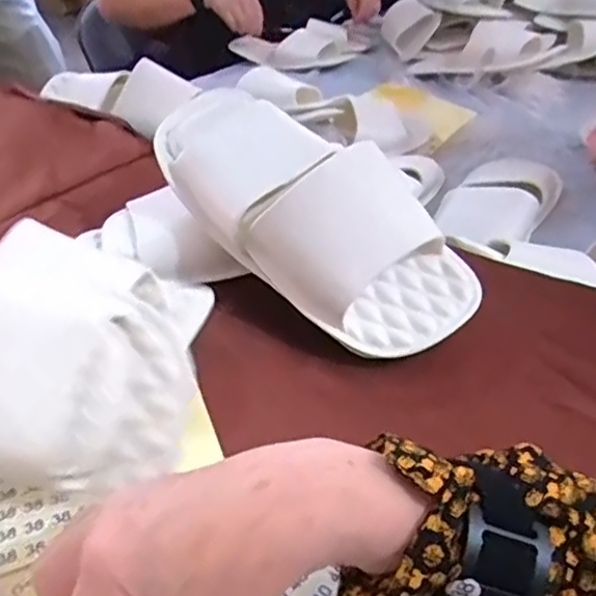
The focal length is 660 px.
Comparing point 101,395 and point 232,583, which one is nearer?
point 232,583

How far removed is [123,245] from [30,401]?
233mm

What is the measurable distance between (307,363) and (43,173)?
422 mm

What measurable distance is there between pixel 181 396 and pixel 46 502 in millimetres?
97

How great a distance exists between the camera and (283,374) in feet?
1.460

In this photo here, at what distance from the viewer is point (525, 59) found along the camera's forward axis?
121.7cm

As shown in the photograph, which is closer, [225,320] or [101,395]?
[101,395]

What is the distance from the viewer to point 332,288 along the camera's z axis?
17.74 inches

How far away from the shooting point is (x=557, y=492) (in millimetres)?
273

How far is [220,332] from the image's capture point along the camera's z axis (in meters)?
0.486

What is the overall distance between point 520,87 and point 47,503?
1.047 metres

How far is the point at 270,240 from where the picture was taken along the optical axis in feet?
1.520

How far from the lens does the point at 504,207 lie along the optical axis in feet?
2.337

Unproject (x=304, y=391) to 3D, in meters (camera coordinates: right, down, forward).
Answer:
(0.004, 0.060, 0.424)

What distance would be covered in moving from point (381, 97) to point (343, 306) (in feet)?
1.958

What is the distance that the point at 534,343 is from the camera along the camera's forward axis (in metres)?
0.441

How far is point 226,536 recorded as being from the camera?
227mm

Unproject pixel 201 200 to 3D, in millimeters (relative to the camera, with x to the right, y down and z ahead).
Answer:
(-74, -75, 514)

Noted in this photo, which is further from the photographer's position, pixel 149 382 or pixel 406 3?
pixel 406 3

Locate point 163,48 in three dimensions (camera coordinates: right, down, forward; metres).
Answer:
(-0.313, -0.580, 1.542)

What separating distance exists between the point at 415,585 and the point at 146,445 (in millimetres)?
158

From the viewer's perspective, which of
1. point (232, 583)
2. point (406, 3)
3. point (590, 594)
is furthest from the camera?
point (406, 3)

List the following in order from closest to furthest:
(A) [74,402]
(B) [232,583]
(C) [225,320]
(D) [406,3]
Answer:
(B) [232,583]
(A) [74,402]
(C) [225,320]
(D) [406,3]
